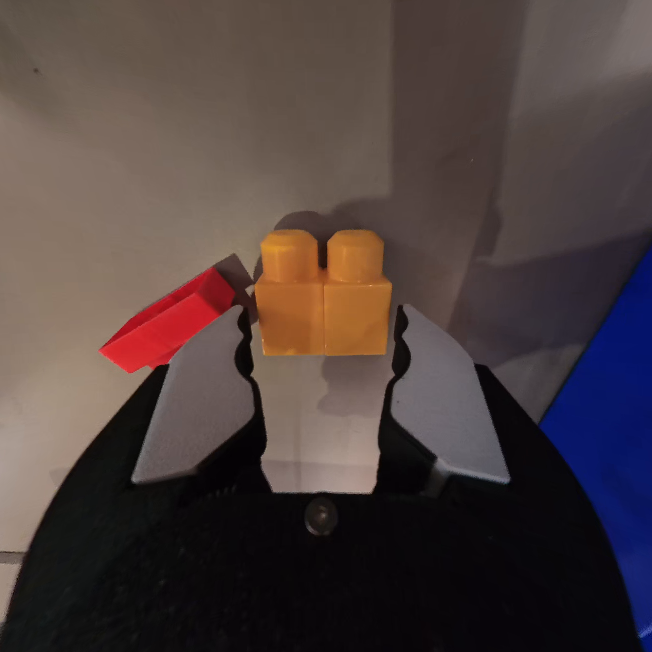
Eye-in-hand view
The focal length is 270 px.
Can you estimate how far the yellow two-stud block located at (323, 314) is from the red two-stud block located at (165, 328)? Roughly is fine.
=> 7 cm
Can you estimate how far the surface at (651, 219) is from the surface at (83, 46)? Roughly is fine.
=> 27 cm
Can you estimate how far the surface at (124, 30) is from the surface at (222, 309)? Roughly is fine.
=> 12 cm
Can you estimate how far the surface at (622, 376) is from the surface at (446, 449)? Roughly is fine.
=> 16 cm
